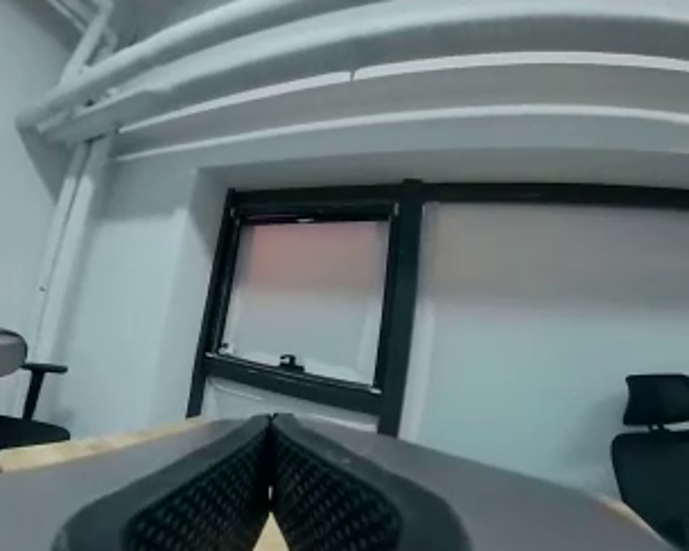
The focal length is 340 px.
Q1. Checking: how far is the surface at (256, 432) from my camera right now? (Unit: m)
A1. The surface at (256, 432) is at a depth of 0.099 m.

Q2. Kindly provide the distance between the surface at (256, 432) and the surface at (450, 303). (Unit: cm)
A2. A string stretched from the surface at (256, 432) to the surface at (450, 303) would measure 128.9 cm.

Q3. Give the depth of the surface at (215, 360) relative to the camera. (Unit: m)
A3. The surface at (215, 360) lies at roughly 1.475 m from the camera.

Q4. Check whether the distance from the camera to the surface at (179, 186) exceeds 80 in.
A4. No

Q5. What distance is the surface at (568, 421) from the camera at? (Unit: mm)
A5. The camera sees the surface at (568, 421) at a depth of 1114 mm.

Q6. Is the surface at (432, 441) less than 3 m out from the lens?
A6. Yes

